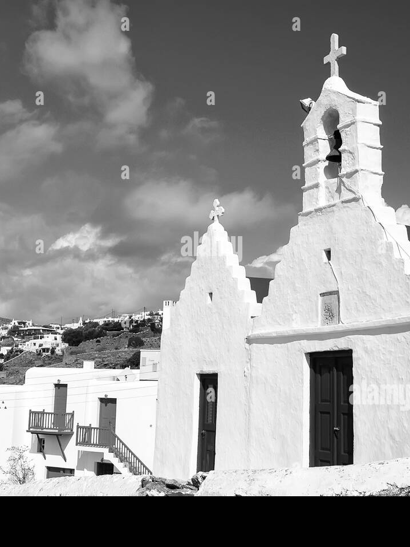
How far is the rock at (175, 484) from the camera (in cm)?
807.0
